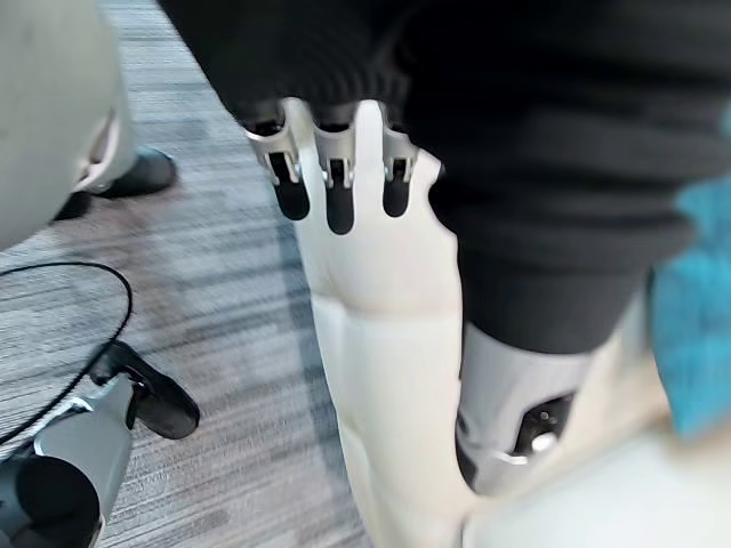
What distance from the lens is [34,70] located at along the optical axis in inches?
6.82

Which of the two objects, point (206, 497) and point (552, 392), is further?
point (206, 497)

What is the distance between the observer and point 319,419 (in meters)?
0.684

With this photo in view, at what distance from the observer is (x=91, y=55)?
210mm

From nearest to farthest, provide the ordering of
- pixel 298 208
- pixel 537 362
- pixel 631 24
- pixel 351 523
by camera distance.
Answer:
pixel 631 24
pixel 537 362
pixel 298 208
pixel 351 523

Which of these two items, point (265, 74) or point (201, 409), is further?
point (201, 409)

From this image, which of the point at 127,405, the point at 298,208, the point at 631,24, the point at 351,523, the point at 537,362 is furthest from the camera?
the point at 351,523

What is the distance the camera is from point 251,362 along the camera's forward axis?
0.633 metres

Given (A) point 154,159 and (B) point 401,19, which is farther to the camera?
(A) point 154,159

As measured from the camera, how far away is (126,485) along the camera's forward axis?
56.7 centimetres

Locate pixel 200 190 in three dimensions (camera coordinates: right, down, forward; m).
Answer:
(-0.298, -0.160, 0.588)

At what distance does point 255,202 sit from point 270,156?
0.526 metres

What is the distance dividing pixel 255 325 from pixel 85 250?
28.0 cm

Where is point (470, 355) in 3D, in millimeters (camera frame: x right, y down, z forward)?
(19, 15, 70)

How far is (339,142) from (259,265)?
20.60 inches

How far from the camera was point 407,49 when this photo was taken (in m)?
0.060

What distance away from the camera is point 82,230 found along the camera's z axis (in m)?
0.531

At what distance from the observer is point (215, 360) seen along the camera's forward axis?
0.609m

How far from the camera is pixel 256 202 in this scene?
621mm

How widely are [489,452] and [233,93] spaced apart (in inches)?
3.95

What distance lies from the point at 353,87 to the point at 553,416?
79 millimetres

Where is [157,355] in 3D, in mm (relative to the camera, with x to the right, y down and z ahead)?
(-364, 119, 575)

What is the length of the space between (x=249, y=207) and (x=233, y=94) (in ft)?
1.894
